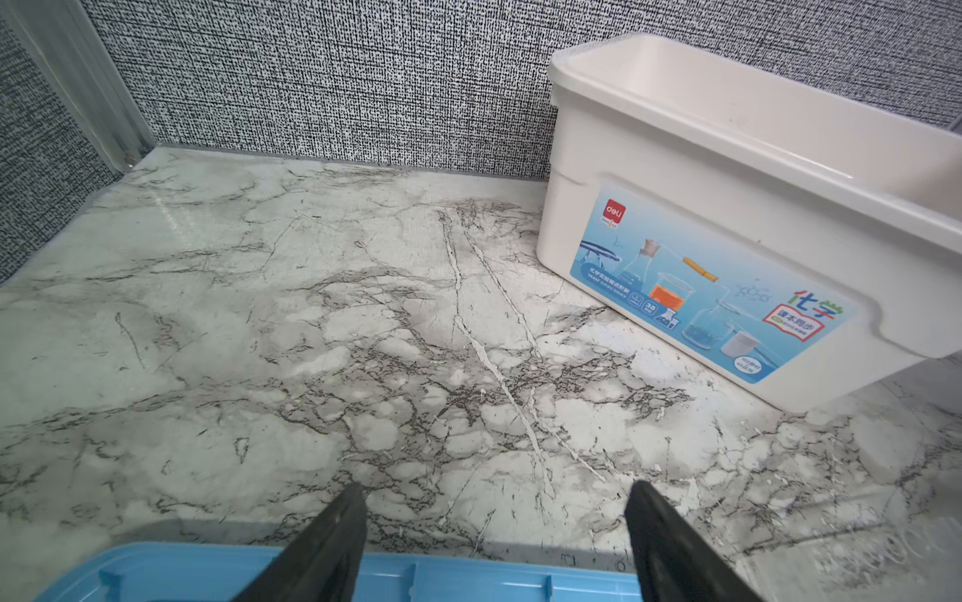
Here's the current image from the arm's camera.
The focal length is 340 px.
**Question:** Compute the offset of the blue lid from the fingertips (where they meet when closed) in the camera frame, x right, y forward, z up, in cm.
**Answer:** (-17.7, 7.3, -7.0)

